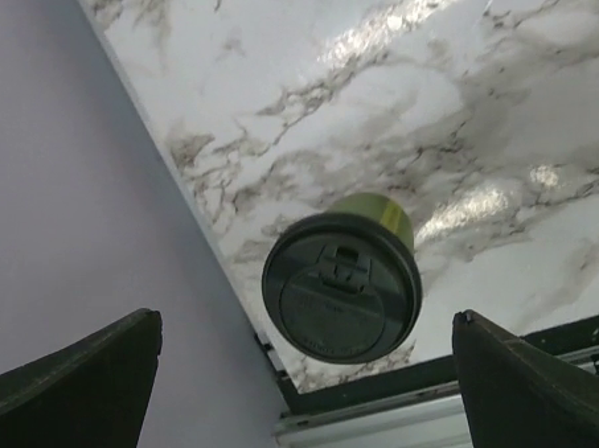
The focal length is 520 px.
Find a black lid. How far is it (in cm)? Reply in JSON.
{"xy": [340, 275], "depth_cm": 27.1}
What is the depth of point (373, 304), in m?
0.27
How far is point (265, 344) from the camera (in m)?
0.47
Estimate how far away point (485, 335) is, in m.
0.12
